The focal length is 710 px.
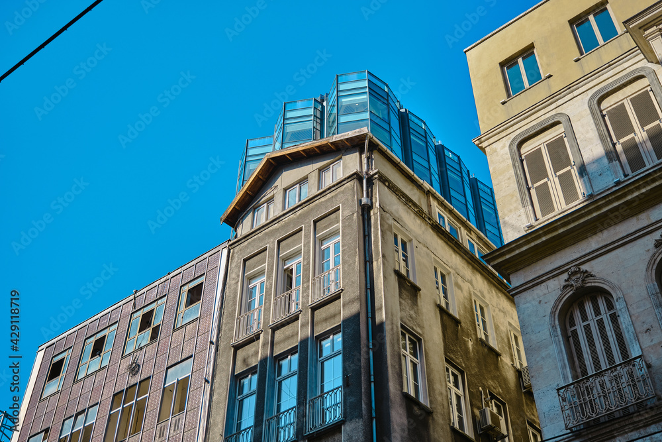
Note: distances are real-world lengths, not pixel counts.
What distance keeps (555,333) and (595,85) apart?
699cm

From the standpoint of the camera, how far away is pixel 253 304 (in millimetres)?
25406

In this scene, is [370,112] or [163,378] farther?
[370,112]

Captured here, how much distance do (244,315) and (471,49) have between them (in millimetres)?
11861

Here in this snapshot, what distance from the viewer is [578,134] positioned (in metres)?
18.5

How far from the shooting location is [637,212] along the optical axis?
16062mm

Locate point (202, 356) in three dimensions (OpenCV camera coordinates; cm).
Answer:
(-468, 496, 2584)

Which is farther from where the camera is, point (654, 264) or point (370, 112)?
point (370, 112)

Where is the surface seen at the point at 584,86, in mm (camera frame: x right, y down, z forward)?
(6812, -3615, 19031)

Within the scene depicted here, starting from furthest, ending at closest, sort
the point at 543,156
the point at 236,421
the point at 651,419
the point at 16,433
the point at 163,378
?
1. the point at 16,433
2. the point at 163,378
3. the point at 236,421
4. the point at 543,156
5. the point at 651,419

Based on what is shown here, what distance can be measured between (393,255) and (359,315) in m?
2.94

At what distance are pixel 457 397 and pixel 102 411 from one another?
14892mm

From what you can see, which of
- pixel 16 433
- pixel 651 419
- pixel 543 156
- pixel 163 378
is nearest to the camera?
pixel 651 419

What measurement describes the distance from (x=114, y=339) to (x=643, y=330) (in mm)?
23245

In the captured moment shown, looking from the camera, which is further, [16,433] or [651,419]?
[16,433]

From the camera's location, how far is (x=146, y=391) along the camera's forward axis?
89.8 ft

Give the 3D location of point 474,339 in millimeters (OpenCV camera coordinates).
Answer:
(5020, 4151, 24781)

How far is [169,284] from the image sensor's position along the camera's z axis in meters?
30.3

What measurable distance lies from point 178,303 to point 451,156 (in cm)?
1931

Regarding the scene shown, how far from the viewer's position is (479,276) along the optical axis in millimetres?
27609

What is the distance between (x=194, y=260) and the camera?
2984 cm

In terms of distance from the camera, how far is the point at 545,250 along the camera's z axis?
17.2 metres

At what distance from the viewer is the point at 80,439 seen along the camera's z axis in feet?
95.2
